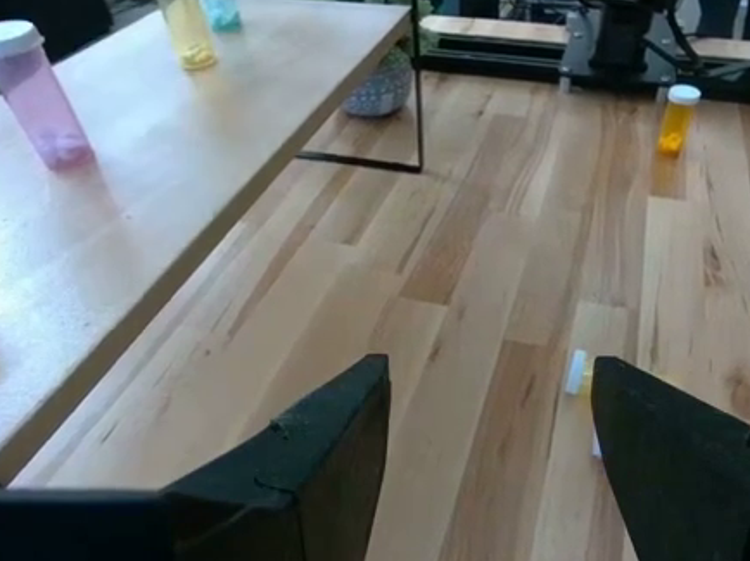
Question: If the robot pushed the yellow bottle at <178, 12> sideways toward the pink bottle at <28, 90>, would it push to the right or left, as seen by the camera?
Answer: left

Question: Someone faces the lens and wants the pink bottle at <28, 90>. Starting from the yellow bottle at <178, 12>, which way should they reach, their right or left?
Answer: right

